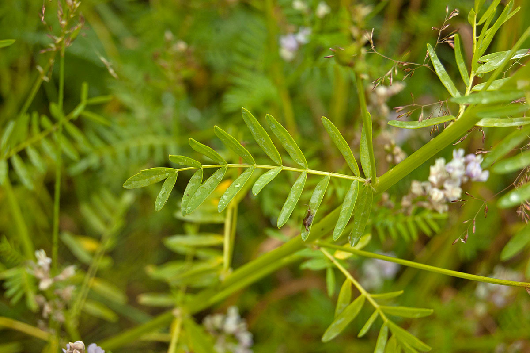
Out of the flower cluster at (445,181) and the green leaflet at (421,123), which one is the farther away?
The flower cluster.

